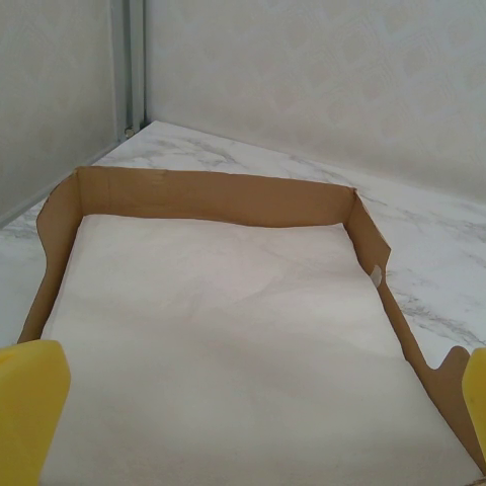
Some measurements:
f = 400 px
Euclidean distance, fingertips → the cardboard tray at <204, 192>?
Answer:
Close to 210 millimeters.
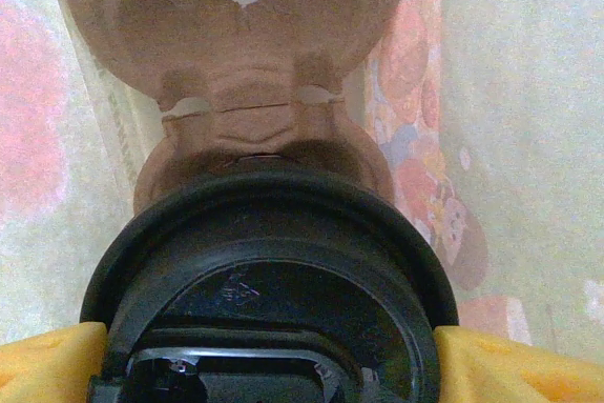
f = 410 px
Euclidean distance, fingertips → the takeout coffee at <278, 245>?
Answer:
Close to 29 millimeters.
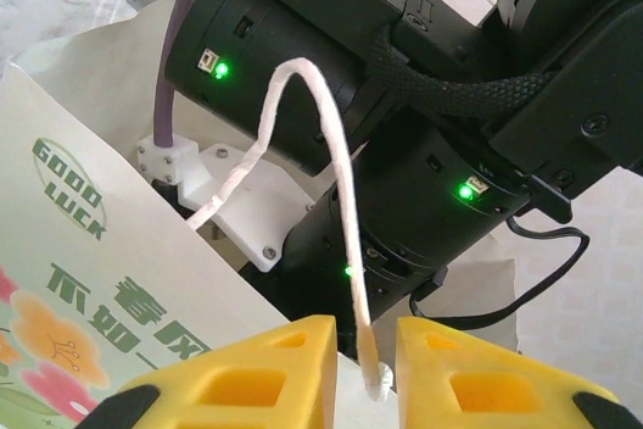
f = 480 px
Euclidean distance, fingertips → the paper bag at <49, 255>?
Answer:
Close to 130 millimeters.
